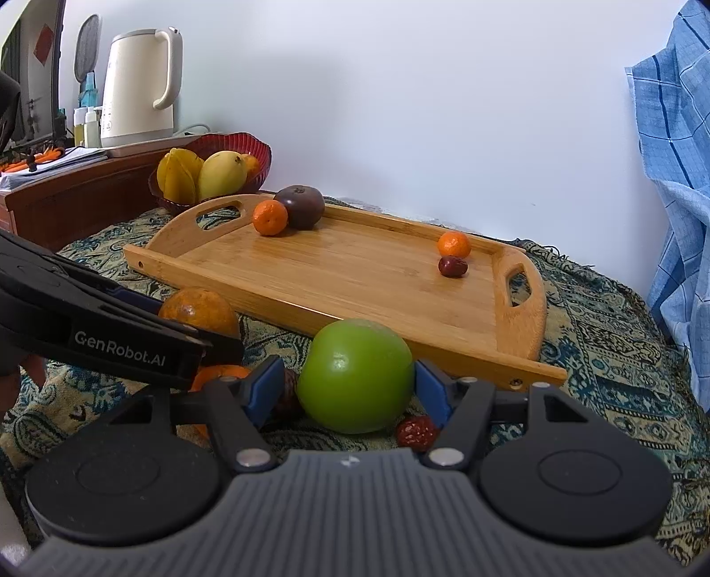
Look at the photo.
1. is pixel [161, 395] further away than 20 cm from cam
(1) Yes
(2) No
2
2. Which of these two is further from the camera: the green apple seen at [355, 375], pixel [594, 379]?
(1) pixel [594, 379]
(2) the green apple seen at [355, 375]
1
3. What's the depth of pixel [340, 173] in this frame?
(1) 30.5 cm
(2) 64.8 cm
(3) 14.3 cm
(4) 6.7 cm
2
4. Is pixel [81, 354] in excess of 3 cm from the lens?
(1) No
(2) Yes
2
